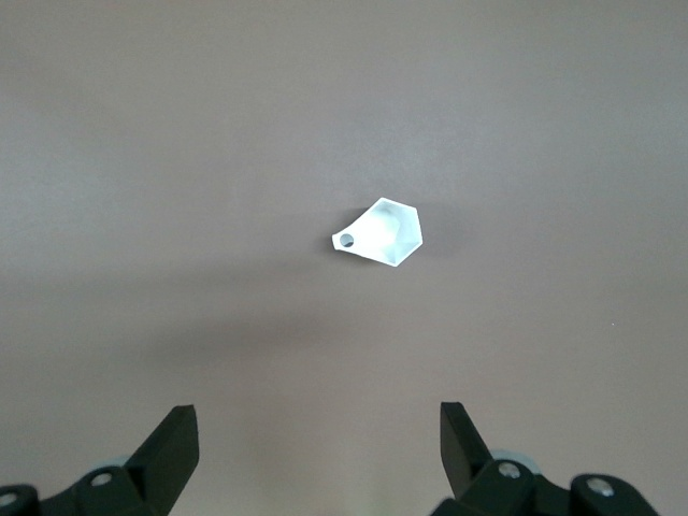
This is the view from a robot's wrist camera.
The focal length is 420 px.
Input: For this image, determine the depth of the point at 413,321.
Output: 62.9 cm
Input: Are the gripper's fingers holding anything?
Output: No, nothing is between them.
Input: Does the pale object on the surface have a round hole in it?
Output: Yes, there is a round hole near its narrow end.
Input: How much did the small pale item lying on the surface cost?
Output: The photo can't show its price.
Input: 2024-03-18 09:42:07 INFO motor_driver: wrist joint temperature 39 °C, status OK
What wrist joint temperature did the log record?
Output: 39 °C
